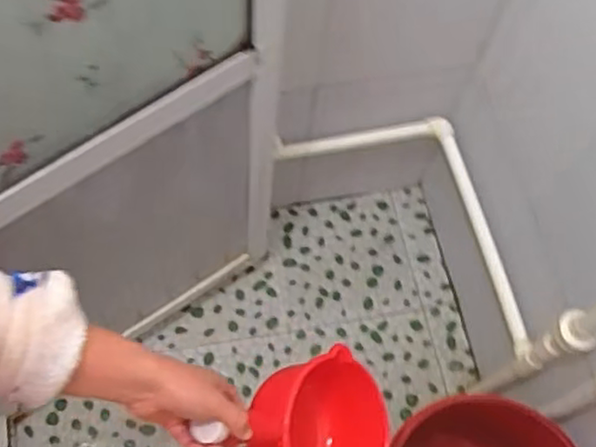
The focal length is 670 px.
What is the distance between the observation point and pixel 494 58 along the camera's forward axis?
1.25 m

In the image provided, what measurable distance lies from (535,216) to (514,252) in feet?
0.34

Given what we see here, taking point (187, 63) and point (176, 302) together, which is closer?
point (187, 63)

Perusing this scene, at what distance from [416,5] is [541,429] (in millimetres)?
718

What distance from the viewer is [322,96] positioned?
1306 mm

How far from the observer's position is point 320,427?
30.36 inches

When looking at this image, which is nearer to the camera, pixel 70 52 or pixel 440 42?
pixel 70 52

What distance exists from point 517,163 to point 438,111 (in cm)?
18.6

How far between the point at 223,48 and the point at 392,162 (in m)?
0.85

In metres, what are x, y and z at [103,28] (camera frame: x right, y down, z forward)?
(-0.203, -0.200, 0.700)

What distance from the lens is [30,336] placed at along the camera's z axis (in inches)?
17.99

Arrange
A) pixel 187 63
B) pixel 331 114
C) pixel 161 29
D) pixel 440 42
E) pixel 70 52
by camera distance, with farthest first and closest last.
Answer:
1. pixel 331 114
2. pixel 440 42
3. pixel 187 63
4. pixel 161 29
5. pixel 70 52

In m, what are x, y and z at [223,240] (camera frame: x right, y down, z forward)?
(-0.158, 0.037, 1.395)

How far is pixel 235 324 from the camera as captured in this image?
151.1 cm

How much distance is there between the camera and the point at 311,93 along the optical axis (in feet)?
4.25

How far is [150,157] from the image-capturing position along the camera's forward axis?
0.92m

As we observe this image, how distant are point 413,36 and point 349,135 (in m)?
0.26

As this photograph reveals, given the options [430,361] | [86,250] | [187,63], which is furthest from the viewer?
[430,361]

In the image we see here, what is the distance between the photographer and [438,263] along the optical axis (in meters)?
1.62

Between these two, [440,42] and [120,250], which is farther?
[440,42]

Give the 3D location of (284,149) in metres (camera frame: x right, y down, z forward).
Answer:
(-0.029, -0.147, 1.383)

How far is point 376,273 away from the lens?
1.60 m

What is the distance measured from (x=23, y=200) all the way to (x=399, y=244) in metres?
1.03
